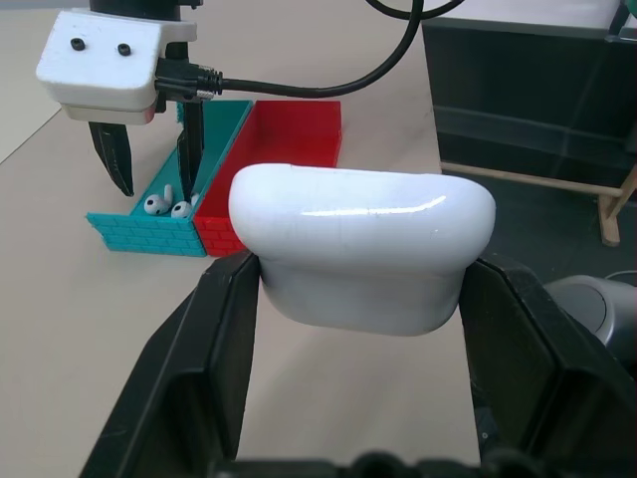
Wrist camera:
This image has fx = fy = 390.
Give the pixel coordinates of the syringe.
I can't see the syringe here.
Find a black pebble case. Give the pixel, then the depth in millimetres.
I can't answer that: there isn't a black pebble case in the photo.
